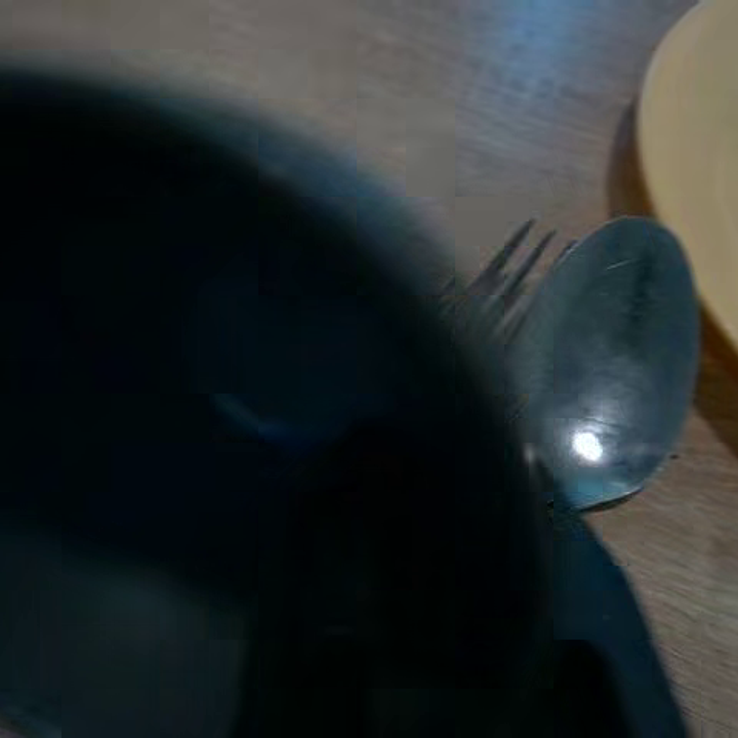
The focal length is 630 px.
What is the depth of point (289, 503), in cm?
8.4
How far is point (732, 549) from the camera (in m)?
0.117
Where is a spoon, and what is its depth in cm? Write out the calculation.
Pixel: (603, 362)
Opposite edges: (583, 237), (638, 491)
Apparent size = sqrt((638 - 583)**2 + (491 - 237)**2) = 260 px
True size ~ 4.7 cm
Distance from the camera = focal length * true size / apparent size = 630 * 4.7 / 260 = 11.4 cm
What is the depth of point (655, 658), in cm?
7.3
